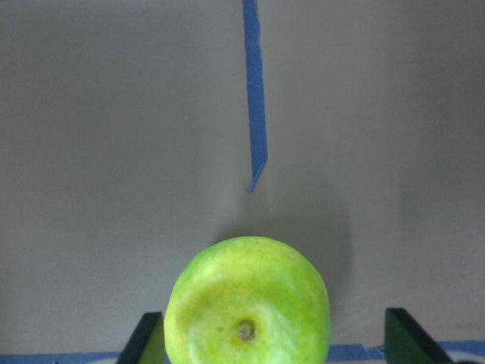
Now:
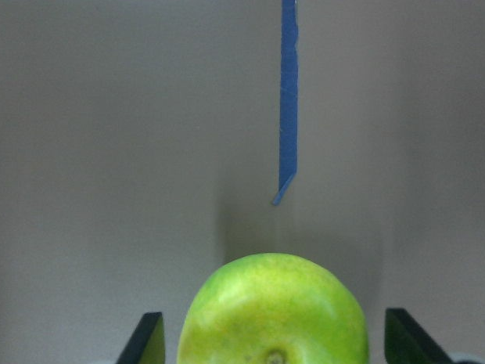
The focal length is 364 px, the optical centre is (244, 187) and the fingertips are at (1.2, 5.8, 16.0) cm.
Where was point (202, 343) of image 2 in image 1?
[180, 318]
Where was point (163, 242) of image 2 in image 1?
[152, 232]
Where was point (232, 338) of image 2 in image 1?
[205, 313]
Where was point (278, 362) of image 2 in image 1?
[246, 331]
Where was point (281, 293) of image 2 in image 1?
[245, 272]
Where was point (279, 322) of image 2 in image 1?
[244, 297]
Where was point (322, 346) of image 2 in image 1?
[282, 314]
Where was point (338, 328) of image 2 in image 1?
[295, 298]
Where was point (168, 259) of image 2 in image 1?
[158, 247]
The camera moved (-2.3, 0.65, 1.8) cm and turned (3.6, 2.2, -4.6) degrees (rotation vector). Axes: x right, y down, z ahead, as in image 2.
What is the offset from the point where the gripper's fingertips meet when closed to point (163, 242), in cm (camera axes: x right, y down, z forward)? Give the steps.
In image 1: (152, 232)
Lens distortion: small
With the camera's turn undone = (152, 232) rotated by (-3.6, -2.2, 4.6) degrees = (132, 248)
Shift in x = 132 − 163 = -31 px
Pixels from centre = 132 − 244 = -112 px
Depth = (focal length × move right − pixels from centre × move ahead) / shift = (364 × (-2.3) − (-112) × 1.8) / (-31) = (-837.2 − (-201.6)) / (-31) = -635.6 / (-31) = 20.5 cm
Right of the camera = (x − centre x) × depth / focal length = (163 − 244) × 20.5 / 364 = -4.6 cm
Down from the camera = (y − centre y) × depth / focal length = (242 − 187) × 20.5 / 364 = 3.1 cm
Offset = (right, down, depth) − fingertips = (-4.6, 3.1, 20.5) − (1.2, 5.8, 16.0) = (-5.8, -2.7, 4.5) cm
Would closing now pinch that exact spot? no
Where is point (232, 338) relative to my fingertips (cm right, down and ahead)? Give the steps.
In image 1: (205, 313)
Lens distortion: small
With the camera's turn undone = (205, 313) rotated by (-3.6, -2.2, 4.6) degrees = (178, 336)
Shift in x = 178 − 232 = -54 px
Pixels from centre = 178 − 244 = -66 px
Depth = (focal length × move right − pixels from centre × move ahead) / shift = (364 × (-2.3) − (-66) × 1.8) / (-54) = (-837.2 − (-118.8)) / (-54) = -718.4 / (-54) = 13.3 cm
Right of the camera = (x − centre x) × depth / focal length = (232 − 244) × 13.3 / 364 = -0.4 cm
Down from the camera = (y − centre y) × depth / focal length = (338 − 187) × 13.3 / 364 = 5.5 cm
Offset = (right, down, depth) − fingertips = (-0.4, 5.5, 13.3) − (1.2, 5.8, 16.0) = (-1.6, -0.3, -2.7) cm
Would closing now pinch that exact spot? maybe
